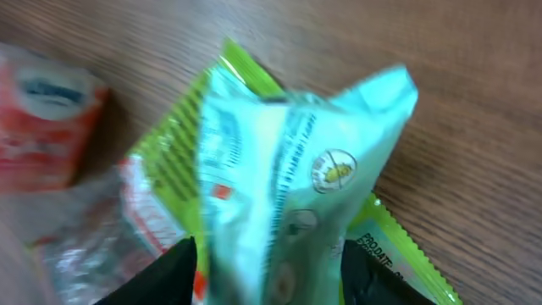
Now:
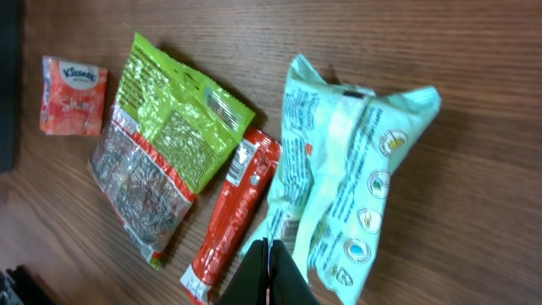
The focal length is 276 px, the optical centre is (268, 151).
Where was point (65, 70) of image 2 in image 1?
[29, 83]
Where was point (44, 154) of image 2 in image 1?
out of view
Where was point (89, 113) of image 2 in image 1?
[54, 159]
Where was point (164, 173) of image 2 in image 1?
out of view
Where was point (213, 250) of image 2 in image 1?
out of view
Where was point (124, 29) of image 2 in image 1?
[164, 30]
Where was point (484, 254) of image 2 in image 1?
out of view
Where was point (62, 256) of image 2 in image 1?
out of view
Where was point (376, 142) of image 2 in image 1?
moved
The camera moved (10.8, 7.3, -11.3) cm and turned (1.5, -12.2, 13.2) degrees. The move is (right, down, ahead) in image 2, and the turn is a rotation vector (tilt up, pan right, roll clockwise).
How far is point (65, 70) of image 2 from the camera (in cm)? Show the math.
Match in image 1: (29, 83)
Lens distortion: small
Corrected for the turn = (29, 83) rotated by (-1.5, 12.2, -13.2) degrees = (111, 142)
Disparity in y = 142 − 70 = 72 px
Pixels from centre = 142 − 151 = -9 px
Depth = (focal length × move down − pixels from centre × move ahead) / disparity = (276 × 7.3 − (-9) × (-11.3)) / 72 = (2014.8 − 101.7) / 72 = 1913.1 / 72 = 26.6 cm
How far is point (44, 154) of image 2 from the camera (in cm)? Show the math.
Match in image 1: out of view, so can't triangulate
Depth ≈ 39.1 cm
